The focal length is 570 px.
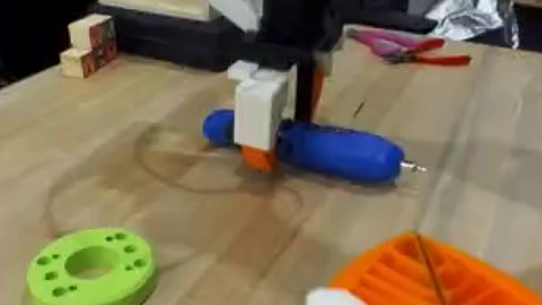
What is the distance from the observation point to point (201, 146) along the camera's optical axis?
0.607 m

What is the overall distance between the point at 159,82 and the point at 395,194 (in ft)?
1.212

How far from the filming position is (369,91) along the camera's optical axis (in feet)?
2.463

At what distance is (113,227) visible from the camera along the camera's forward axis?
476mm

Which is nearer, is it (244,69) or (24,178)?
(244,69)

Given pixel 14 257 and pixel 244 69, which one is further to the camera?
pixel 244 69

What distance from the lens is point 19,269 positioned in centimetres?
42.6

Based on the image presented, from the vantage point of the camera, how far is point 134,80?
76.4 cm

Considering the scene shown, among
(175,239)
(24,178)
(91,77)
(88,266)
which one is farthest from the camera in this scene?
(91,77)

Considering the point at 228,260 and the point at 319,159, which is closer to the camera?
the point at 228,260

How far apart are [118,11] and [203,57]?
0.145 metres

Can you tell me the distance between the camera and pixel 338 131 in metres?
0.546

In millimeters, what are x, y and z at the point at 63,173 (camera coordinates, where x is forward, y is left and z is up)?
(552, 198, -21)

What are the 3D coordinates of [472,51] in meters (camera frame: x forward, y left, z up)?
(0.913, -0.316, 0.157)

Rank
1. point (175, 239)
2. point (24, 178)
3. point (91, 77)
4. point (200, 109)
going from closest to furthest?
point (175, 239) → point (24, 178) → point (200, 109) → point (91, 77)

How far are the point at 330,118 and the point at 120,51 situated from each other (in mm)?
355

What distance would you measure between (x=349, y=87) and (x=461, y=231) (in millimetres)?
327

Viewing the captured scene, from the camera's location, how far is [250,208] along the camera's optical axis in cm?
50.7

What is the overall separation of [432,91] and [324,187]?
292mm

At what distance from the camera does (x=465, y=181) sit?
1.819ft

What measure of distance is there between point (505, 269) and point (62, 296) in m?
0.328

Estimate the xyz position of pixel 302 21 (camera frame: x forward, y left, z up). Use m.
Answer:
(0.466, -0.025, 0.103)

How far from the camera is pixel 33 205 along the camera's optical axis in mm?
502
